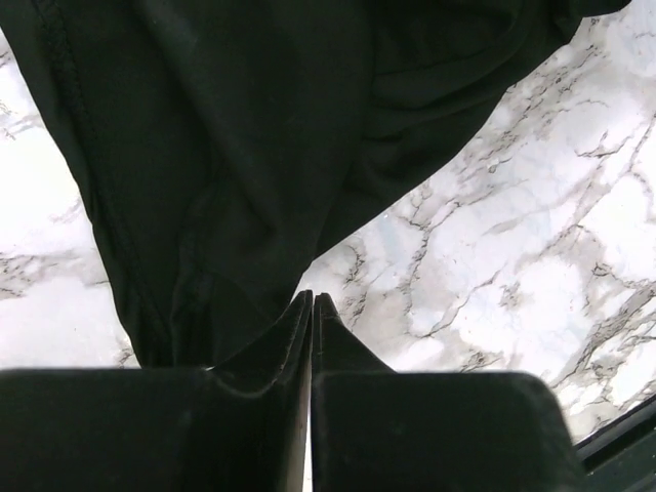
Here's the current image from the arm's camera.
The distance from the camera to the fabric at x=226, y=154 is 13.3 centimetres.
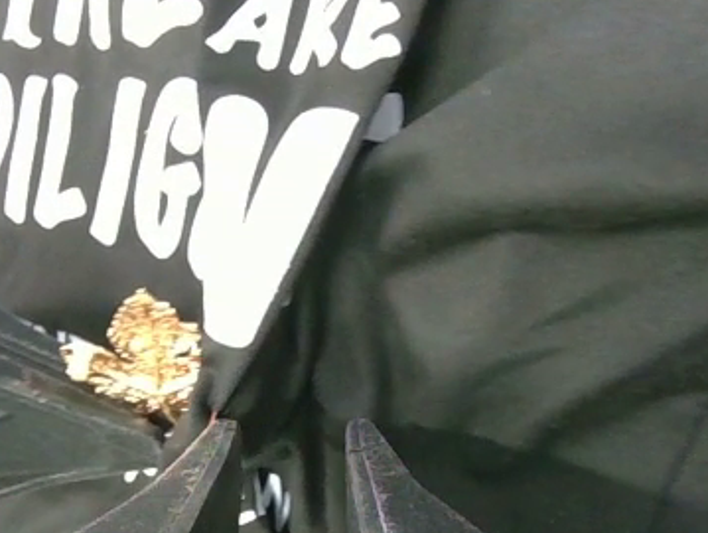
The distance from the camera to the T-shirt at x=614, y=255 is 13.0 centimetres.
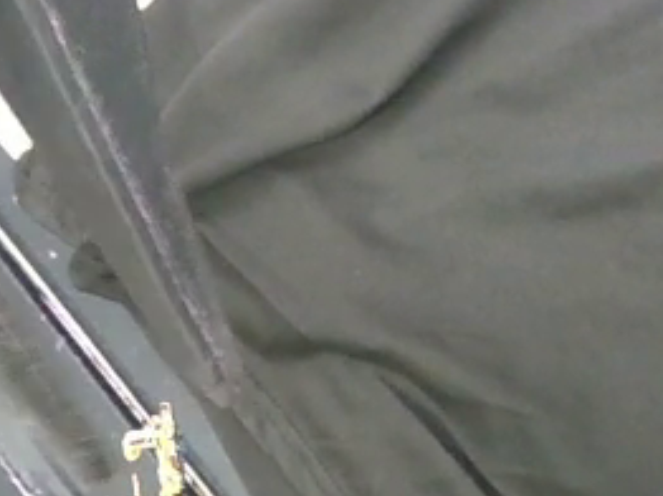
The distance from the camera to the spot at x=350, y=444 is 34.5 centimetres.
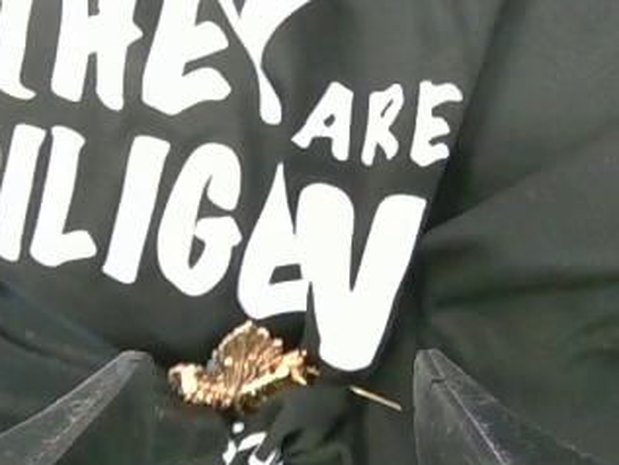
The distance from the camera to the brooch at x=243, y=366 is 20.6 centimetres.
